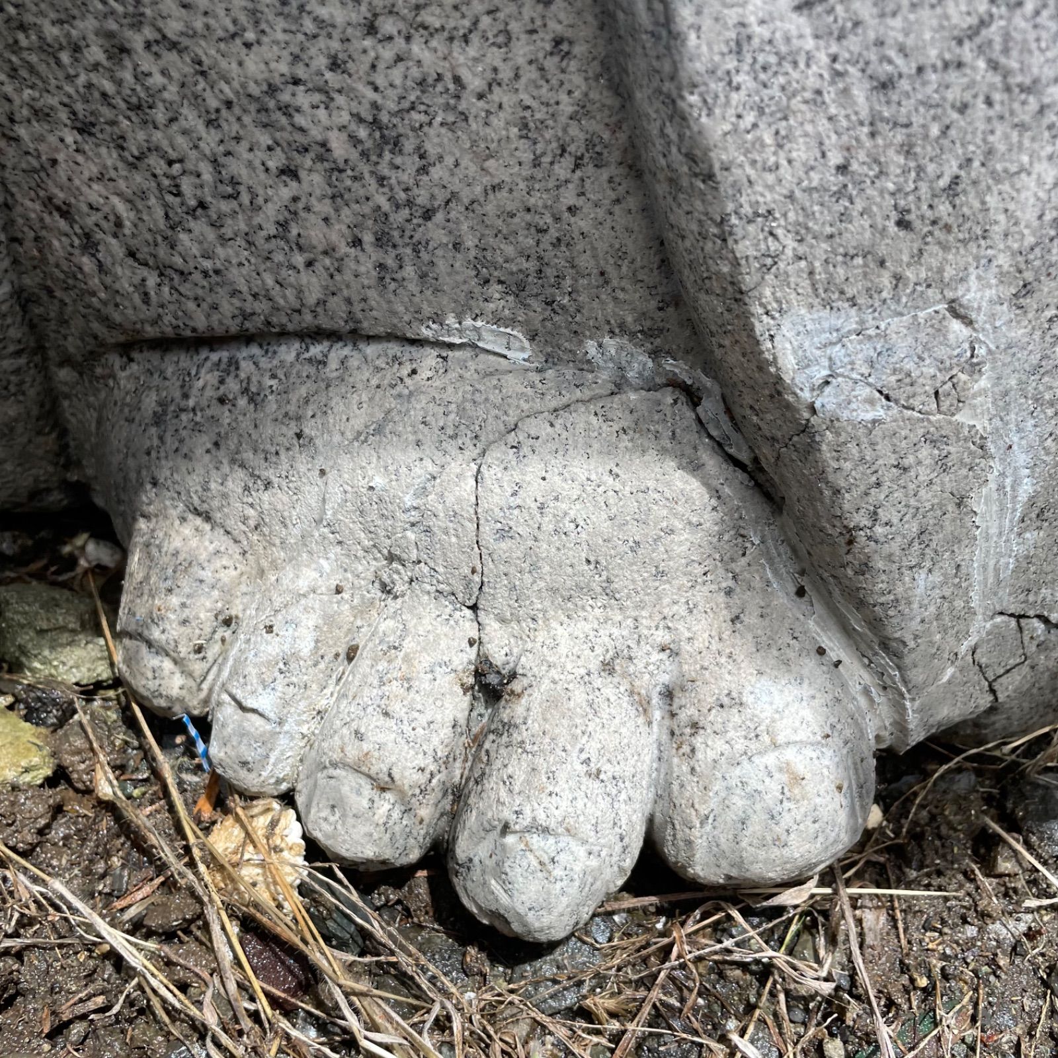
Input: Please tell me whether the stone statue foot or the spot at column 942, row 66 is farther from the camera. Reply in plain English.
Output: From the camera's viewpoint, the farther of the stone statue foot and the spot at column 942, row 66 is the stone statue foot.
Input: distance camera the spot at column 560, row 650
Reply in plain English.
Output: Seen from the camera, the spot at column 560, row 650 lies at a depth of 35.5cm.
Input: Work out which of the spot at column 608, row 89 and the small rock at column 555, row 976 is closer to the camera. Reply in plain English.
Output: In the comparison between the spot at column 608, row 89 and the small rock at column 555, row 976, the closer to the camera is the spot at column 608, row 89.
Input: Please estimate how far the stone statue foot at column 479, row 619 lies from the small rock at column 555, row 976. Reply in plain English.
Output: The small rock at column 555, row 976 lies at a distance from the stone statue foot at column 479, row 619 of about 8.4cm.
